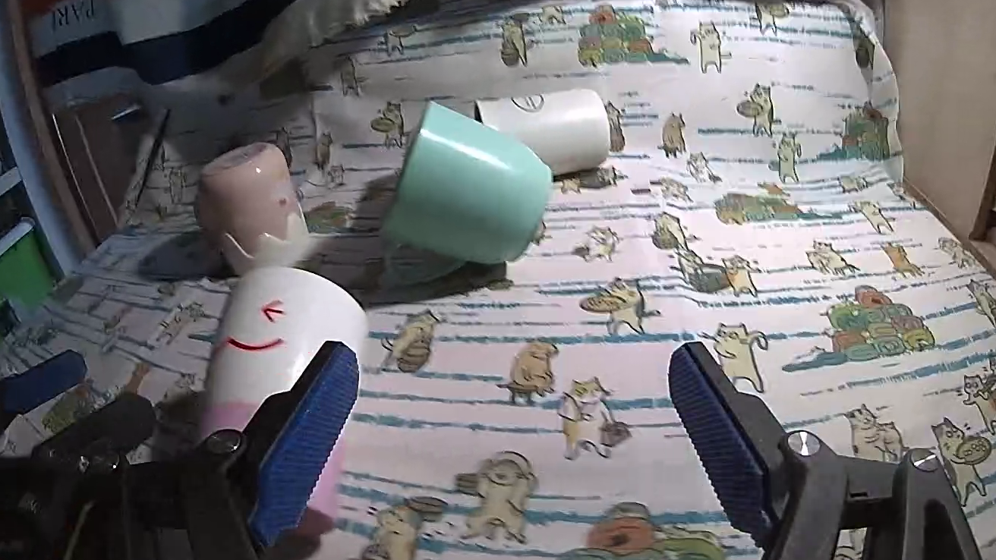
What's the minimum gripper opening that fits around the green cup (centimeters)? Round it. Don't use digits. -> nine centimetres
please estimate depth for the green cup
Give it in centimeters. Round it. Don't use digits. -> twenty-six centimetres
